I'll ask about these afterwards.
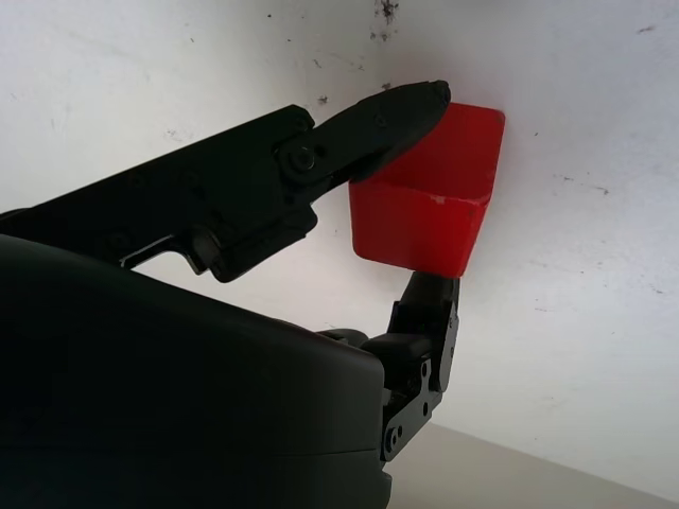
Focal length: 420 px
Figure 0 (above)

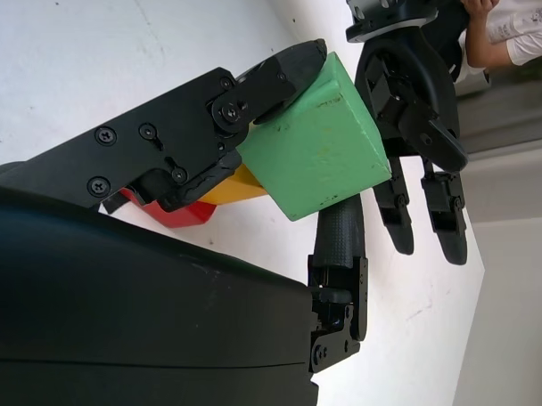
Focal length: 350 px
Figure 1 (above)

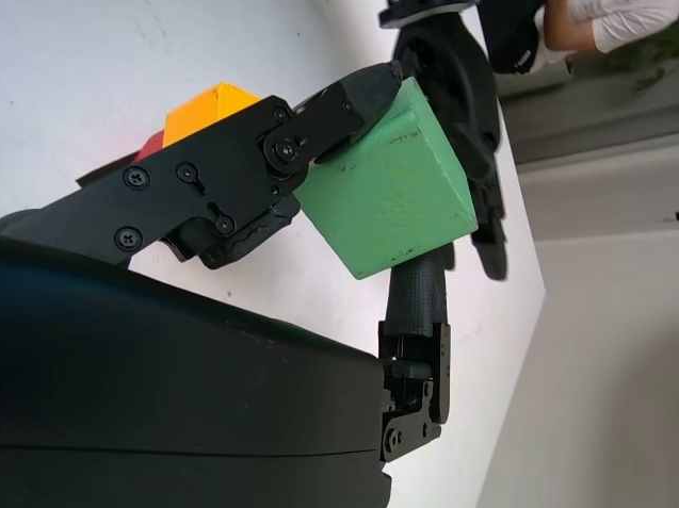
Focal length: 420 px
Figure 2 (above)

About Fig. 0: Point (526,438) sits 54 centimetres from the camera.
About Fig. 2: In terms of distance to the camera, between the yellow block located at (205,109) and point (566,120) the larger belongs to point (566,120).
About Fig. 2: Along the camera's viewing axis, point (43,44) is 22 centimetres out.
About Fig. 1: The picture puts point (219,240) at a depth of 29 centimetres.
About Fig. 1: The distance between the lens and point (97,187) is 7 centimetres.
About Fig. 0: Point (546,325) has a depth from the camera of 28 centimetres.
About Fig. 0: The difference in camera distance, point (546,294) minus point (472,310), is -4 centimetres.
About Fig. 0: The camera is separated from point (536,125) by 16 centimetres.
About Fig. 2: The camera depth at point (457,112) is 24 centimetres.
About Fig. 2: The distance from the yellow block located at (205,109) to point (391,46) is 33 centimetres.
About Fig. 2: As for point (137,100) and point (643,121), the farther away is point (643,121).
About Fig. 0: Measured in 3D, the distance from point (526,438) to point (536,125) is 51 centimetres.
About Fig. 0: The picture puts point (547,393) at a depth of 39 centimetres.
